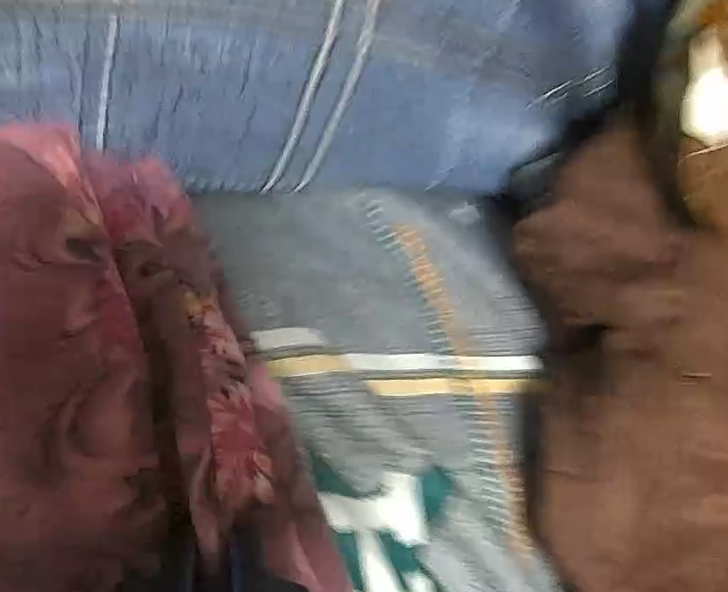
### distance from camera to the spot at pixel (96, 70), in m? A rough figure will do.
~0.15 metres

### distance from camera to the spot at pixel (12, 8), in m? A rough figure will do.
~0.12 metres

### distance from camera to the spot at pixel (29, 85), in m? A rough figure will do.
~0.14 metres

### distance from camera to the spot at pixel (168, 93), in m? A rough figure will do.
~0.17 metres

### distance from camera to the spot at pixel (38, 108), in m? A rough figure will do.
~0.15 metres

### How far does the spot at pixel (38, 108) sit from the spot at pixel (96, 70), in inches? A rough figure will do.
~1 inch

